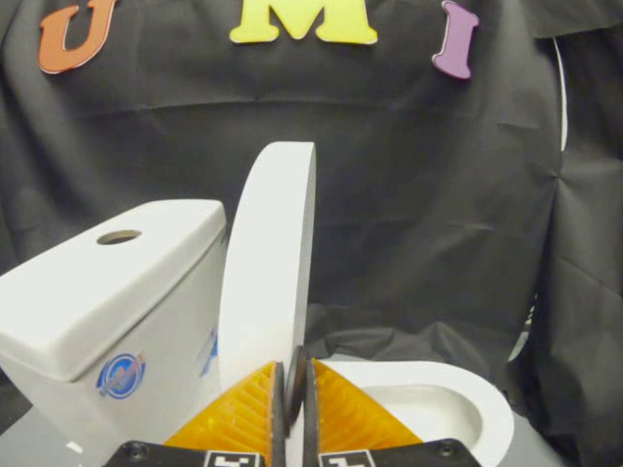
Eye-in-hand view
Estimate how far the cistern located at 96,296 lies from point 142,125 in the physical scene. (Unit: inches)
around 32.9 inches

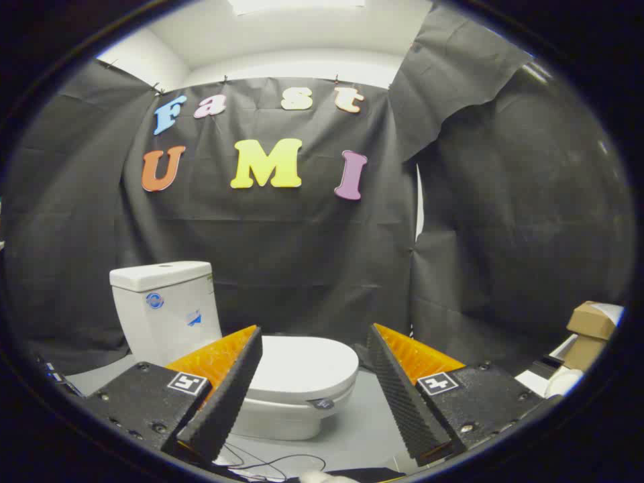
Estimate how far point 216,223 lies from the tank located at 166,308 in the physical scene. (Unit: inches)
around 31.4 inches

